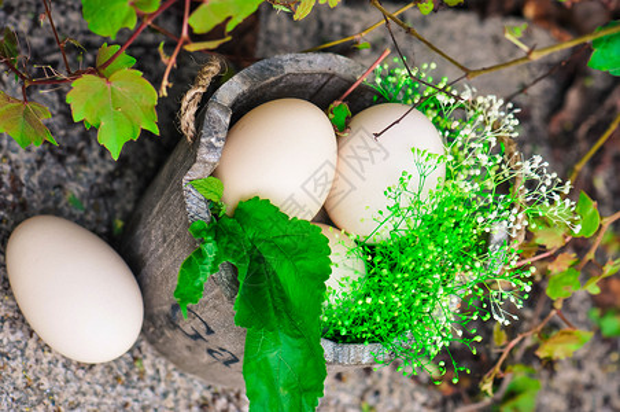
To grasp the weathered wooden bucket at [184, 205], the gripper must open about 120 mm.
Edge to edge, the grape vine leaf at [115, 106] spans 30 mm.
The physical width of the reddish stem at [362, 77] comes out to 2 mm.
A grasp on the egg at [73, 289] requires a jaw opening of about 41 mm.
From one end to the other, the egg at [73, 289] is roughly 59 mm.
